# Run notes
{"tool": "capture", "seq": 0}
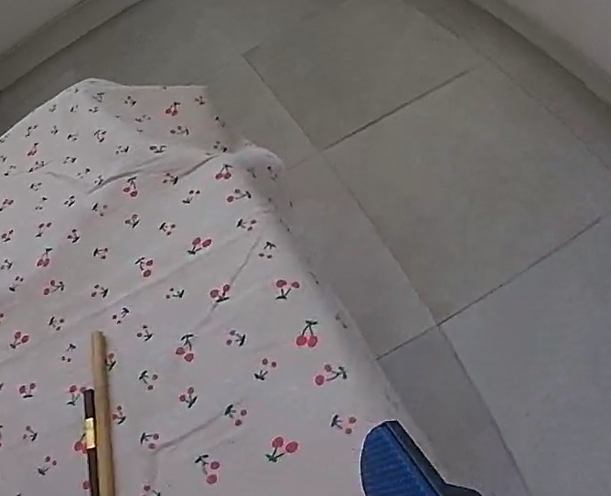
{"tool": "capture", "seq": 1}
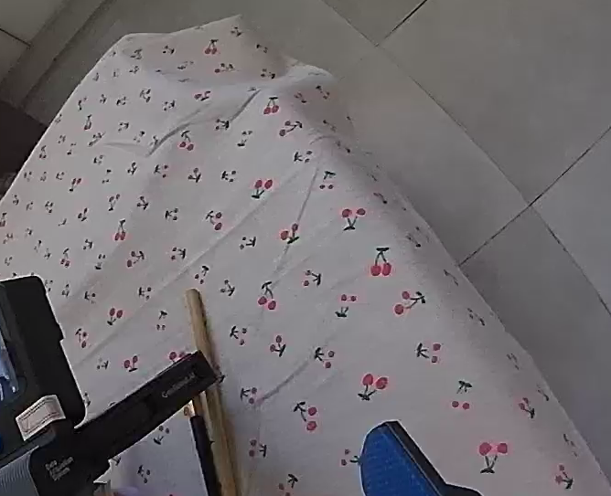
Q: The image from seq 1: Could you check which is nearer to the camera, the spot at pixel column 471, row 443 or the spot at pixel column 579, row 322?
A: I'd say the spot at pixel column 471, row 443.
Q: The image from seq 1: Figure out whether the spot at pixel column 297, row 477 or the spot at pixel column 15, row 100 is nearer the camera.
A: I'd say the spot at pixel column 297, row 477.
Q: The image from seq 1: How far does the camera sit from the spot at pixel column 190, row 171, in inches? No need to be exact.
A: About 17 inches from the camera.
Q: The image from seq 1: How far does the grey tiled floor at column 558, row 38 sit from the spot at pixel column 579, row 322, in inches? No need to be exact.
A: About 12 inches.
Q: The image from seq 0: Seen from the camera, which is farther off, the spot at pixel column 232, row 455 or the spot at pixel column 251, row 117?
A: That's the spot at pixel column 251, row 117.
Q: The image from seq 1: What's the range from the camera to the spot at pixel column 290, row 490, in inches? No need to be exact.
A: About 12 inches.
